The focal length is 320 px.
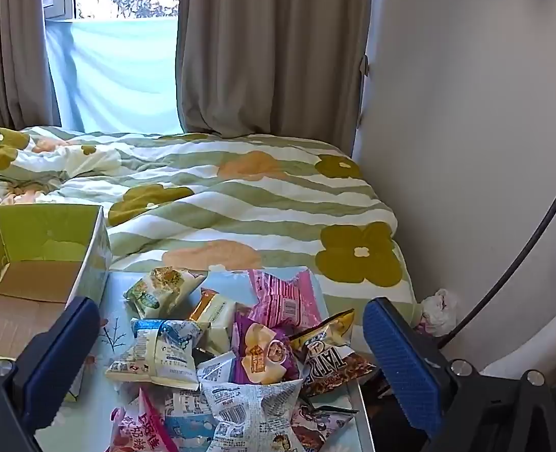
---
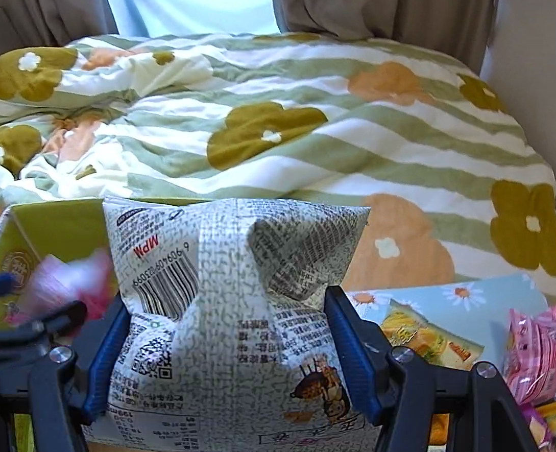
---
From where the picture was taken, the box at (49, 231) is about 24 centimeters away.
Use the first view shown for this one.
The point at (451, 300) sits 90 centimeters from the camera.
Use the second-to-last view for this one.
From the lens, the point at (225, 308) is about 45 centimeters away.
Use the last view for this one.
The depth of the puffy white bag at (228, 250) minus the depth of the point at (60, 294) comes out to -6 centimeters.
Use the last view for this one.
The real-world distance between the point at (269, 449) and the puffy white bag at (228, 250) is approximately 7 centimeters.
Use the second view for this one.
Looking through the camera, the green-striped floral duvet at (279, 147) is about 61 centimeters away.
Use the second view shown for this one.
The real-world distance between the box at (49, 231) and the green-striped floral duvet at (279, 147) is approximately 46 centimeters.
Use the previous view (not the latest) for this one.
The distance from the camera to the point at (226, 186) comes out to 104 centimeters.
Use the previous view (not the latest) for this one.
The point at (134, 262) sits 76 centimeters from the camera.
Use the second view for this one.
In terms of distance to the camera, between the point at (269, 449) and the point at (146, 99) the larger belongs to the point at (146, 99).
